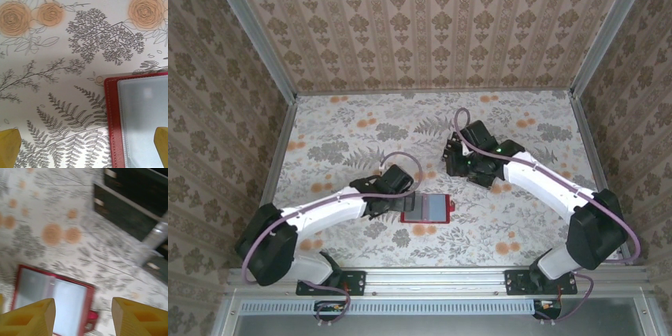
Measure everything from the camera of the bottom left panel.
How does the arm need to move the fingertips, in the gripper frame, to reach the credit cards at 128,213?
5.4 centimeters right / 4.5 centimeters up / 9.5 centimeters forward
